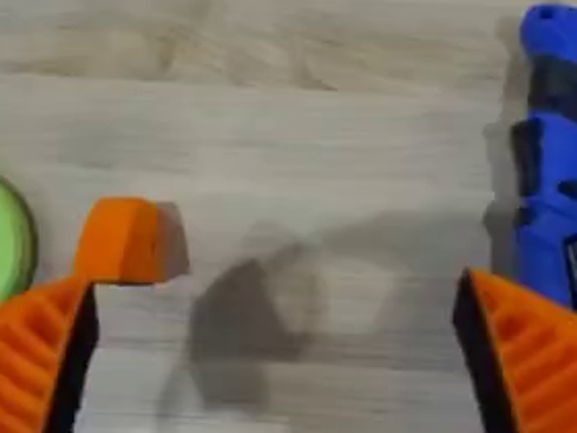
Measured from the camera, the surface at (314,34) is 15.3 inches away.
The scene depth at the blue pen-shaped screwdriver near (575,163) is 13.5 inches.
Taking depth into account, the surface at (450,23) and the blue pen-shaped screwdriver near (575,163) are 3.9 inches apart.
In the real scene, the surface at (435,374) and the surface at (314,34) are separated by 7.1 inches, point to point.
